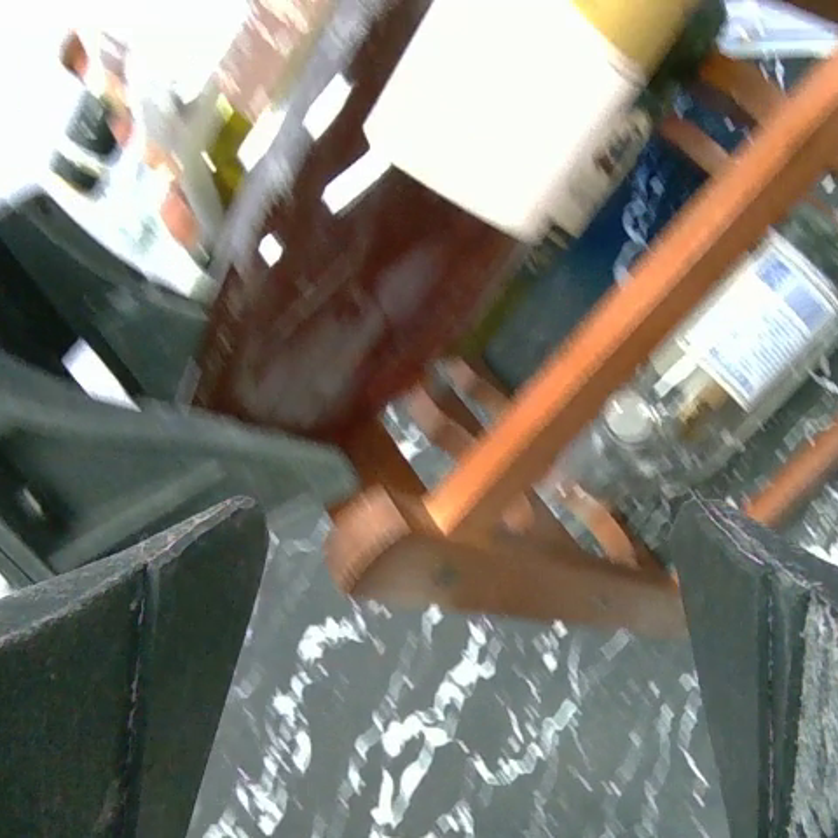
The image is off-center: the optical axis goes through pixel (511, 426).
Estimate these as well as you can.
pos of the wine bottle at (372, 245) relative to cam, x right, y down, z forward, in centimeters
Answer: (-3.4, -4.5, 18.6)
